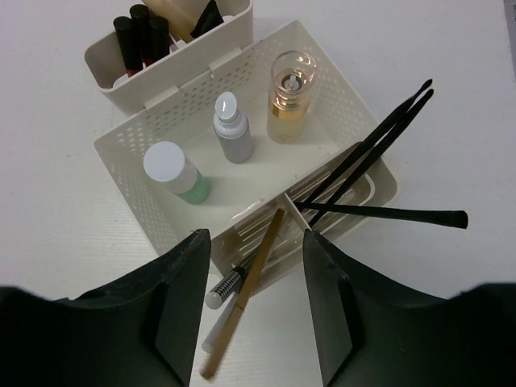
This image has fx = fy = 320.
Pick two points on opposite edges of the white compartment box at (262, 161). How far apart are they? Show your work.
True size ≈ 19.9 cm
Edges: (146, 235), (360, 100)
Size in the image = √((360 − 146)² + (235 − 100)²) = 253 px
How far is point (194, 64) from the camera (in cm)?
24.0
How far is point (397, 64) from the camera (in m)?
0.363
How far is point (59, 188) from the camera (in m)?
0.341
